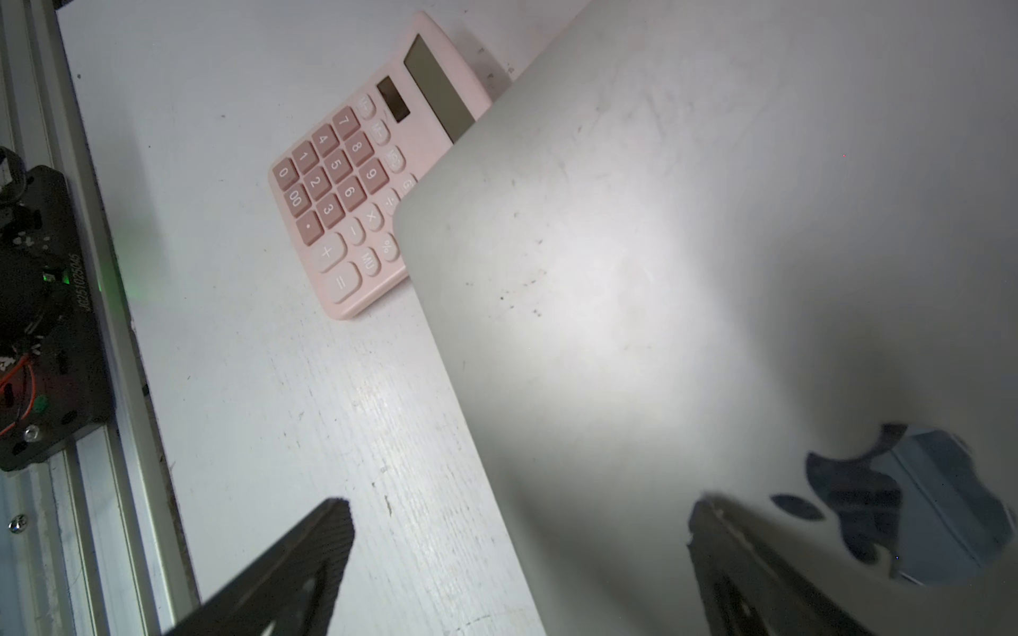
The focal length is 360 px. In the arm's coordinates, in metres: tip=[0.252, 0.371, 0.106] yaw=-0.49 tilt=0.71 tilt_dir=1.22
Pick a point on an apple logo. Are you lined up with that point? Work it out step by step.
Apple logo: at (909, 495)
Spot straight below the gripper: (522, 497)
Error right in the image ≈ 0.087 m
Error up in the image ≈ 0.010 m
Image right, in the arm's axes = (cos(yaw), sin(yaw)) = (cos(-0.49), sin(-0.49)) = (0.882, -0.471)
Image up, in the arm's axes = (-sin(yaw), cos(yaw)) = (0.471, 0.882)
Move = error right * image right + error up * image up = 0.087 * (0.882, -0.471) + 0.010 * (0.471, 0.882) = (0.081, -0.032) m
Goal = tip + move = (0.252, 0.371) + (0.081, -0.032) = (0.333, 0.339) m
Distance to move = sqrt(0.081^2 + (-0.032)^2) = 0.087 m
Lined up (within 0.02 m)? 0.087 >= 0.02, so no
